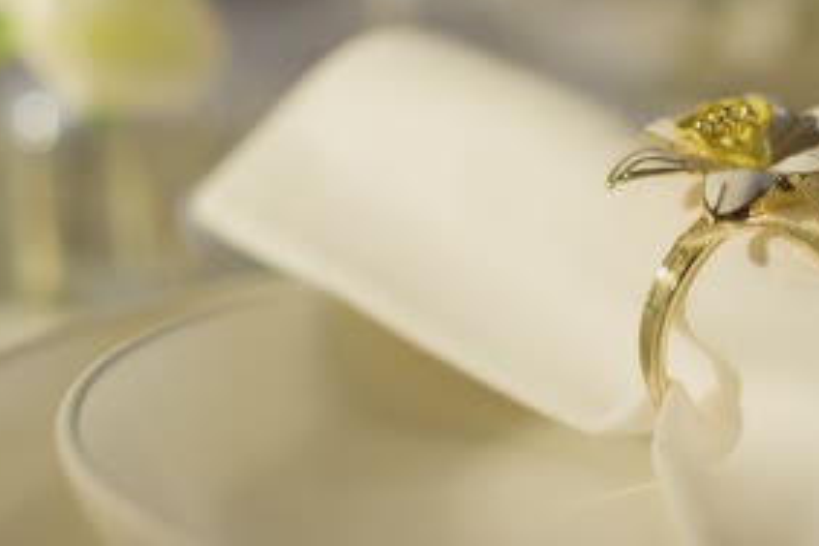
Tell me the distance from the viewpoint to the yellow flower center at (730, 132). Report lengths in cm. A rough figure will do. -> About 48 centimeters from the camera.
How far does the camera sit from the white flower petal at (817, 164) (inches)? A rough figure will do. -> The camera is 18 inches from the white flower petal at (817, 164).
